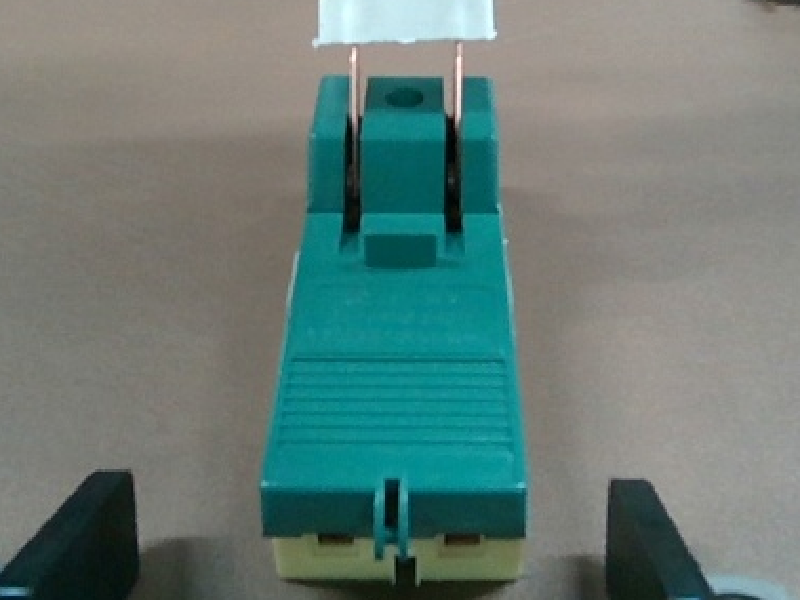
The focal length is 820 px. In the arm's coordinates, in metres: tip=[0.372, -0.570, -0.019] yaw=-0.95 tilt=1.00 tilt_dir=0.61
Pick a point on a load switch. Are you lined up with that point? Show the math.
Load switch: at (396, 377)
Going straight down, the gripper lands at: (370, 525)
Gap right in the picture ≈ 0.006 m
Gap up in the picture ≈ 0.005 m
Picture right, in the arm's axes = (cos(yaw), sin(yaw)) = (cos(-0.95), sin(-0.95)) = (0.582, -0.813)
Picture up, in the arm's axes = (-sin(yaw), cos(yaw)) = (0.813, 0.582)
Move = gap right * picture right + gap up * picture up = 0.006 * (0.582, -0.813) + 0.005 * (0.813, 0.582) = (0.008, -0.002) m
Target = tip + move = (0.372, -0.570) + (0.008, -0.002) = (0.380, -0.572) m
Distance to move = sqrt(0.008^2 + (-0.002)^2) = 0.008 m
Lined up (within 0.02 m)? 0.008 < 0.02, so yes
